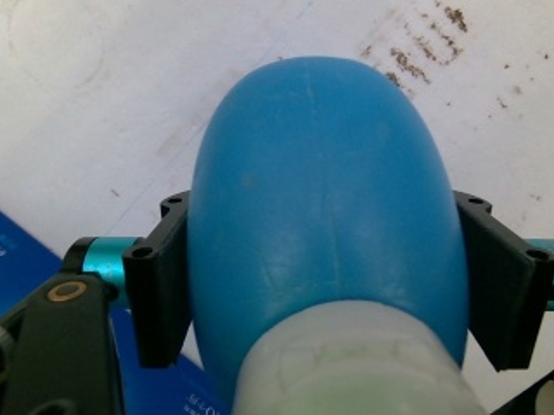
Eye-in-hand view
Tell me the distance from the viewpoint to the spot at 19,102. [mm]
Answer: 212 millimeters
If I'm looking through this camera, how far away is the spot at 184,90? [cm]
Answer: 21.0 centimeters
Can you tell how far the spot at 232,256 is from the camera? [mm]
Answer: 70 millimeters
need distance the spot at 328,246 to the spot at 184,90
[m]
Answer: 0.171 meters
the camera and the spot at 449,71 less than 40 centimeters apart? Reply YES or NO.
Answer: YES
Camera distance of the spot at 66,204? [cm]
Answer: 23.1 centimeters
